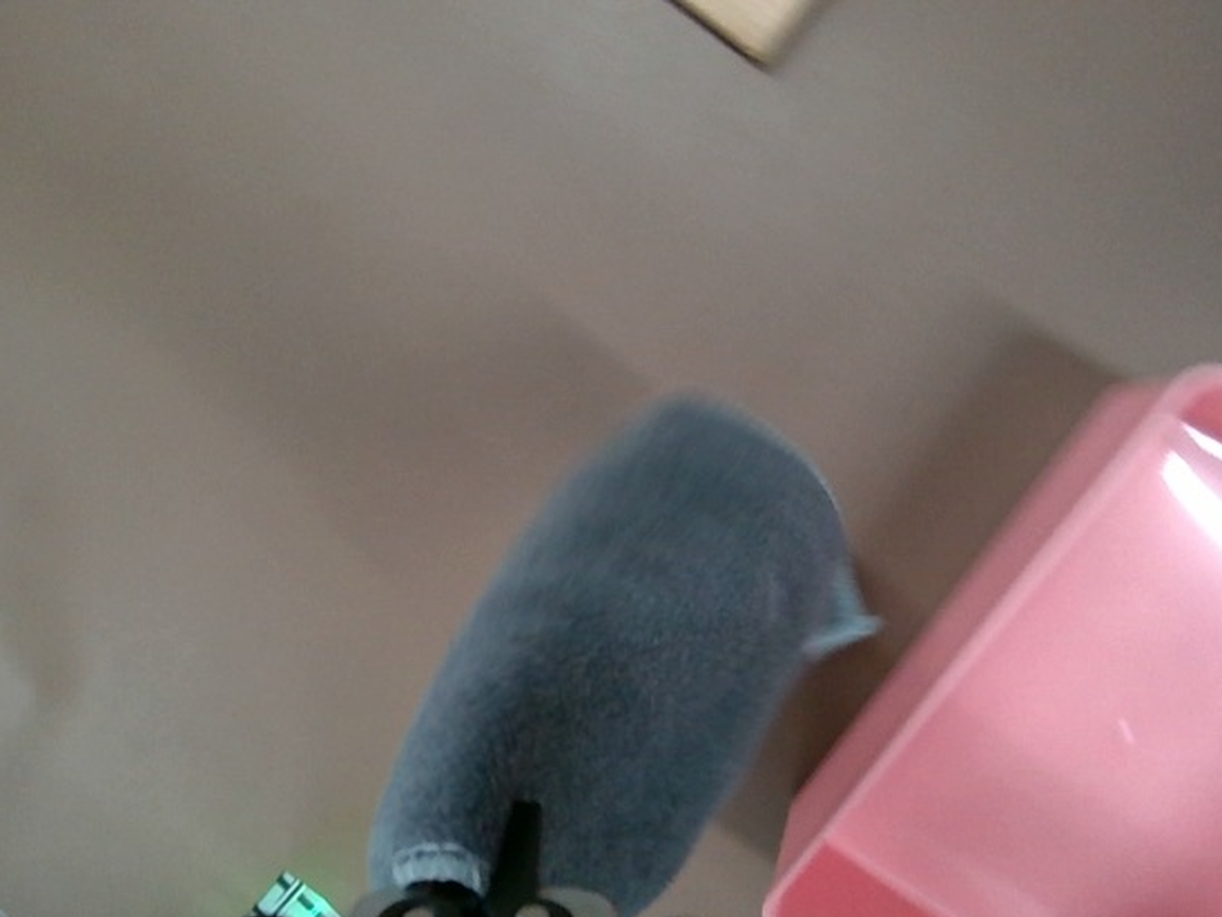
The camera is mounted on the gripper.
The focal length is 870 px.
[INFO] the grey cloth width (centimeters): 7.1
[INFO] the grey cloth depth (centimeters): 17.1
